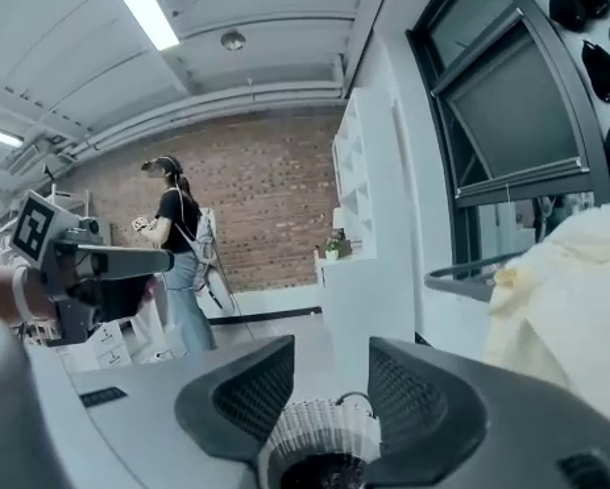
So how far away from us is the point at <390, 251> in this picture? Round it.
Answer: approx. 118 centimeters
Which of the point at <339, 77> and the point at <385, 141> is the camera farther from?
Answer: the point at <339, 77>
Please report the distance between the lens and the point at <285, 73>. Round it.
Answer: approx. 196 centimeters
